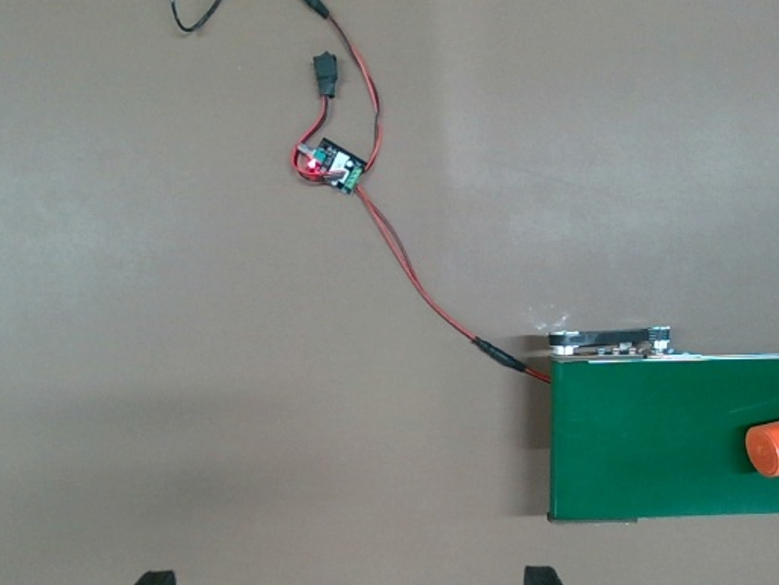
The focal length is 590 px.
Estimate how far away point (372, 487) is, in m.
0.612
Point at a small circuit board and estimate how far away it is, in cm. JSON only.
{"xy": [341, 167], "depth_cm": 55.9}
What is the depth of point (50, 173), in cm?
56.7
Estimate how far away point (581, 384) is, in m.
0.530
